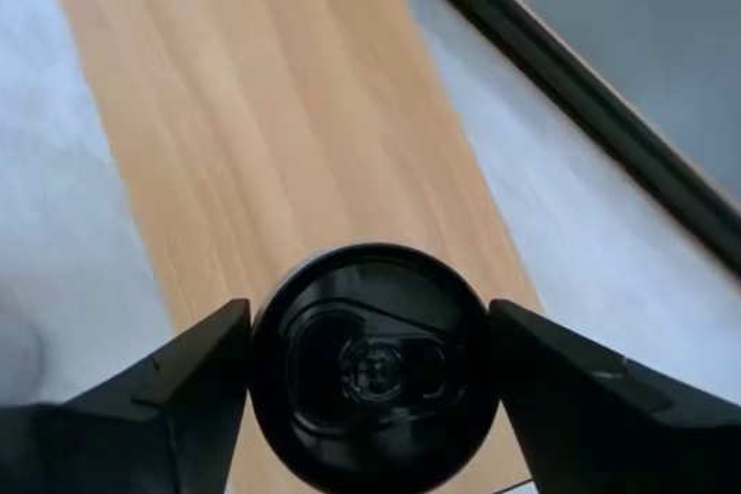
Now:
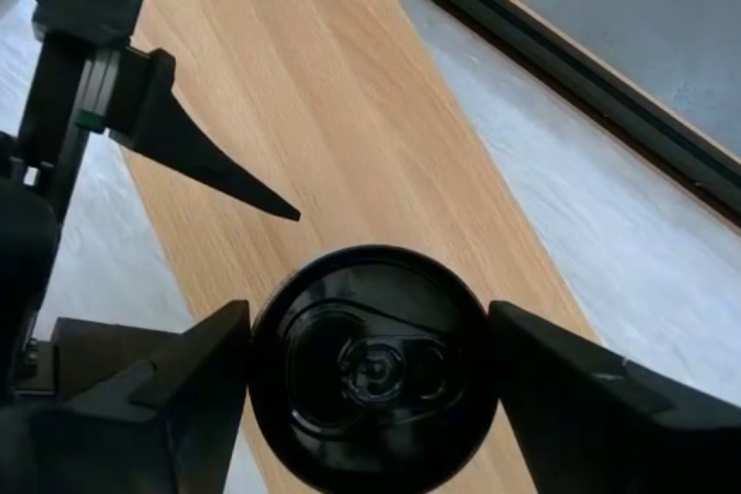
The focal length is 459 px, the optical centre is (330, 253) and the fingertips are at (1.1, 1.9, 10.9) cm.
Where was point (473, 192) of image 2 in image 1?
[451, 182]
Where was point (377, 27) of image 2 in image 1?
[376, 10]
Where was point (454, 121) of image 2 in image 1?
[440, 109]
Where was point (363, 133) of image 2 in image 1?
[349, 114]
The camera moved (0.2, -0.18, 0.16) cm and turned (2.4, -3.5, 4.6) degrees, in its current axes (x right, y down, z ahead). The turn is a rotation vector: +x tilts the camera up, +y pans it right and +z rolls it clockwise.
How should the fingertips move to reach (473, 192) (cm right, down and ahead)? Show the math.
Same point in image 1: (451, 182)
Lens distortion: small
Without the rotation = (451, 182) rotated by (-2.4, 3.5, -4.6) degrees = (475, 190)
Shift in x = 475 - 473 = 2 px, too small to triangulate
Estimated depth ≈ 25.9 cm
Right of the camera = (x - centre x) × depth / focal length = (473 - 330) × 25.9 / 459 = 8.1 cm
Down from the camera = (y - centre y) × depth / focal length = (192 - 253) × 25.9 / 459 = -3.4 cm
From the fingertips = (right, down, depth) - fingertips = (8.1, -3.4, 25.9) - (1.1, 1.9, 10.9) = (7.0, -5.3, 15.0) cm
Between the fingers? no
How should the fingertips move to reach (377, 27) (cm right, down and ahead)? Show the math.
Same point in image 1: (376, 10)
Lens distortion: small
Without the rotation = (376, 10) rotated by (-2.4, 3.5, -4.6) degrees = (385, 29)
Shift in x = 385 - 377 = 8 px, too small to triangulate
Estimated depth ≈ 28.2 cm
Right of the camera = (x - centre x) × depth / focal length = (377 - 330) × 28.2 / 459 = 2.9 cm
Down from the camera = (y - centre y) × depth / focal length = (27 - 253) × 28.2 / 459 = -13.9 cm
From the fingertips = (right, down, depth) - fingertips = (2.9, -13.9, 28.2) - (1.1, 1.9, 10.9) = (1.8, -15.8, 17.3) cm
Between the fingers? no
